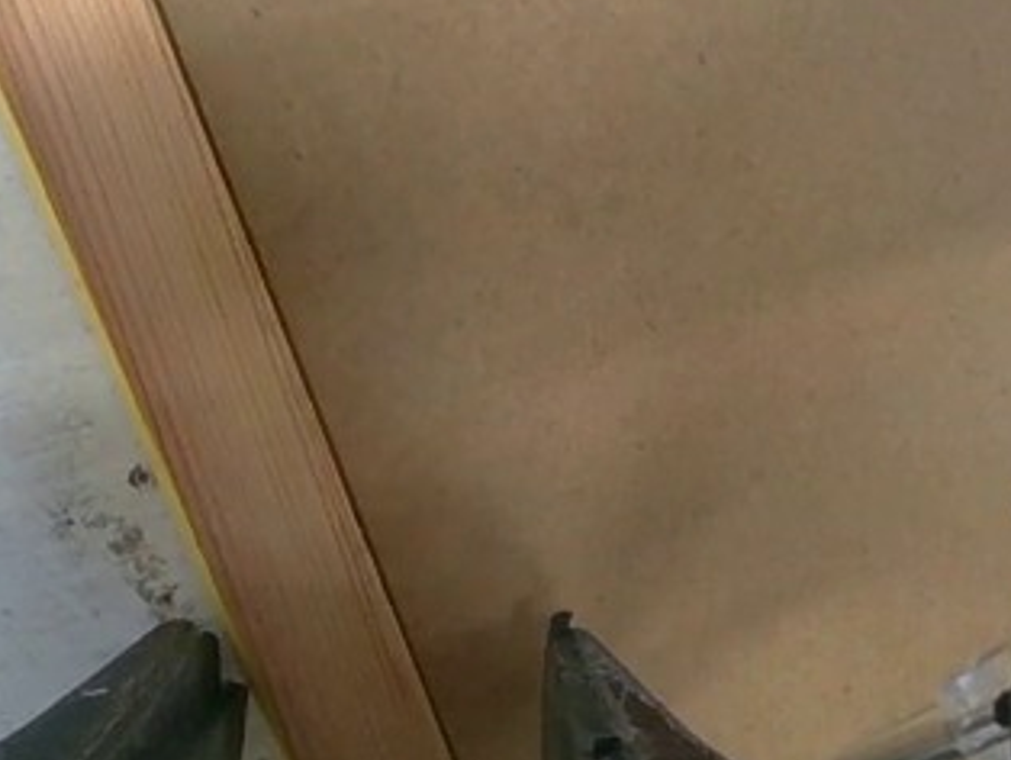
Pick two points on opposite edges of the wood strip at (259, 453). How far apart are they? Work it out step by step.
Actual span ≈ 1.6 cm
Edge pixels: (176, 489), (321, 428)
Span in pixels = sqrt((321 - 176)^2 + (489 - 428)^2) = 157 px
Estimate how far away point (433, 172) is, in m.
0.144
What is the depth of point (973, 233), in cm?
16.3
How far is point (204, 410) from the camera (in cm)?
14.1
